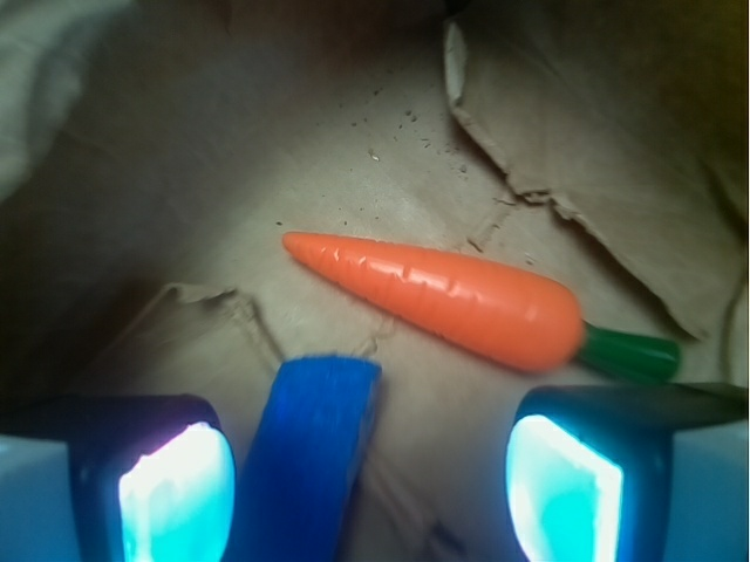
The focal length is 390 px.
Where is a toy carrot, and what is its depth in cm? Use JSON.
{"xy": [451, 300], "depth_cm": 11.4}
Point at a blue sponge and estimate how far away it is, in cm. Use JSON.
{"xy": [307, 450], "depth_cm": 9.5}
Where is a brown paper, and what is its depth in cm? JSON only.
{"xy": [387, 153], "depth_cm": 14.2}
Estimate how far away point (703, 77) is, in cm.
12.0
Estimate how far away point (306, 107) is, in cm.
14.0
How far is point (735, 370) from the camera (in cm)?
11.9
